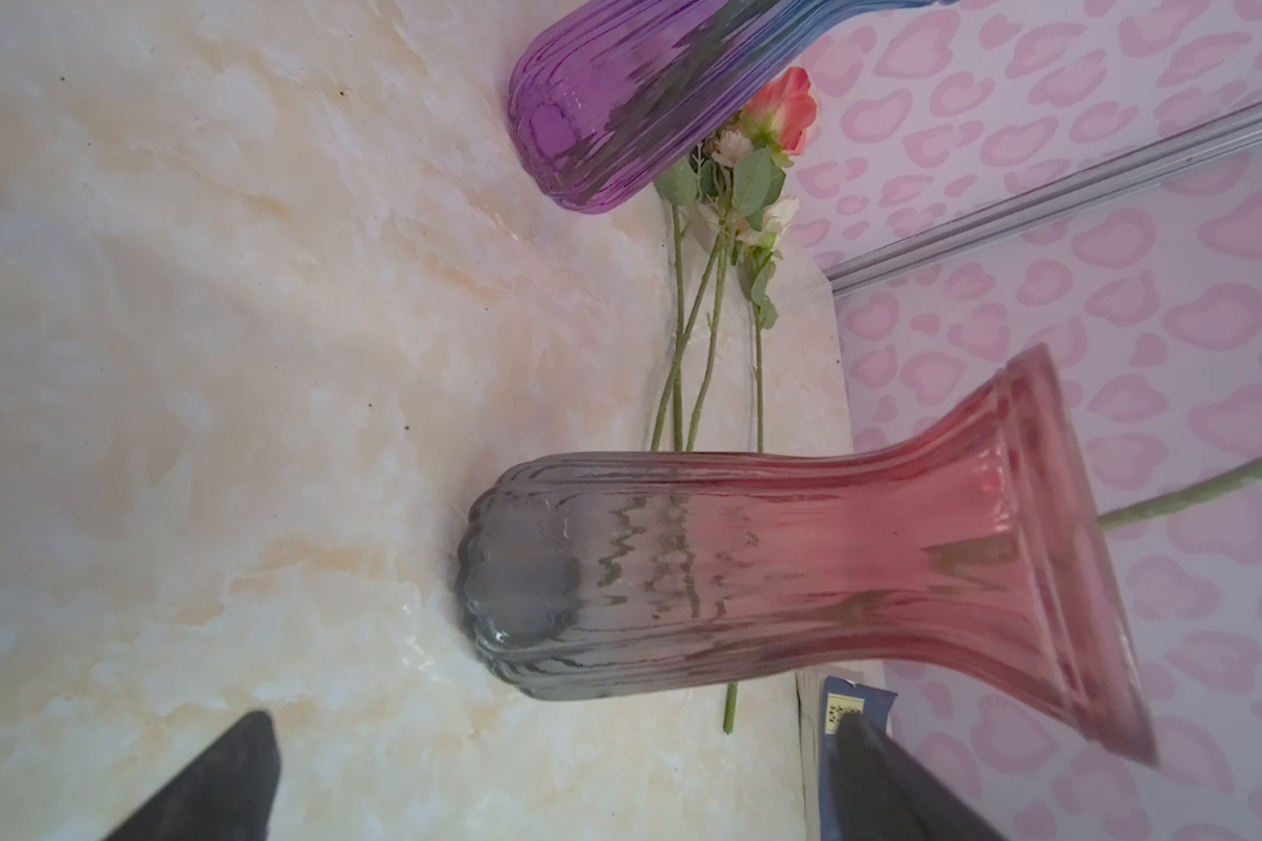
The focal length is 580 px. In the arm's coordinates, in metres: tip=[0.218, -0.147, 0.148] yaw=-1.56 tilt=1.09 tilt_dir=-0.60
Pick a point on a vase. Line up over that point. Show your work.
Vase: pixel (640, 73)
Going straight down, the gripper lands at: (210, 700)
Offset right in the picture ≈ 0.133 m
Offset up in the picture ≈ 0.288 m
Picture right, in the arm's axes = (cos(yaw), sin(yaw)) = (cos(-1.56), sin(-1.56)) = (0.011, -1.000)
Picture up, in the arm's axes = (-sin(yaw), cos(yaw)) = (1.000, 0.011)
Move = offset right × picture right + offset up × picture up = 0.133 × (0.011, -1.000) + 0.288 × (1.000, 0.011) = (0.289, -0.130) m
New position = tip + move = (0.218, -0.147) + (0.289, -0.130) = (0.507, -0.277) m
Length of the move = √(0.289² + (-0.130)²) = 0.317 m
Lined up to begin with (within 0.02 m)? 0.317 ≥ 0.02, so no
